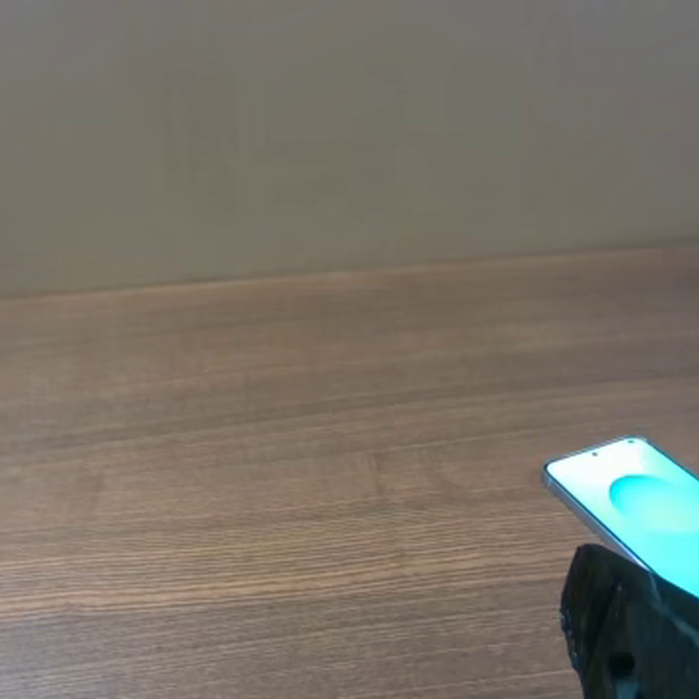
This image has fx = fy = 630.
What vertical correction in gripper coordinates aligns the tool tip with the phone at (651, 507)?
Down by 13.5 centimetres.
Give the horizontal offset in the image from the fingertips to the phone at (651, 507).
Right by 19.0 centimetres.
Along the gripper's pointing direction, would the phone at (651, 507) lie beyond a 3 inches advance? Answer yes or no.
Yes.
